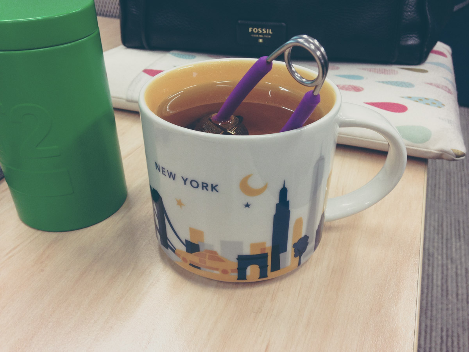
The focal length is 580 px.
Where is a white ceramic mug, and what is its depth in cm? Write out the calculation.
Position in the image: (249, 176)
Edges: (148, 173), (399, 178)
Apparent size = sqrt((399 - 148)^2 + (178 - 173)^2) = 251 px
Real size ≈ 11.6 cm
Distance from the camera = focal length * real size / apparent size = 580 * 11.6 / 251 = 26.8 cm
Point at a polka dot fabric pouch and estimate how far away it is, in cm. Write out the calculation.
Position in the image: (355, 81)
Edges: (107, 65), (456, 110)
Apparent size = sqrt((456 - 107)^2 + (110 - 65)^2) = 352 px
Real size ≈ 28.0 cm
Distance from the camera = focal length * real size / apparent size = 580 * 28.0 / 352 = 46.1 cm
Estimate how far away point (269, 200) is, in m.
0.257
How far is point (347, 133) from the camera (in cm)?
40.3
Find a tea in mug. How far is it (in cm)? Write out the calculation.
Position in the image: (251, 109)
Edges: (160, 105), (321, 109)
Apparent size = sqrt((321 - 160)^2 + (109 - 105)^2) = 161 px
Real size ≈ 8.6 cm
Distance from the camera = focal length * real size / apparent size = 580 * 8.6 / 161 = 31.0 cm
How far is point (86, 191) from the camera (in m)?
0.314
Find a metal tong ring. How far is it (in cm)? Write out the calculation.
Position in the image: (314, 52)
Edges: (286, 42), (325, 79)
Apparent size = sqrt((325 - 286)^2 + (79 - 42)^2) = 54 px
Real size ≈ 2.2 cm
Distance from the camera = focal length * real size / apparent size = 580 * 2.2 / 54 = 23.6 cm
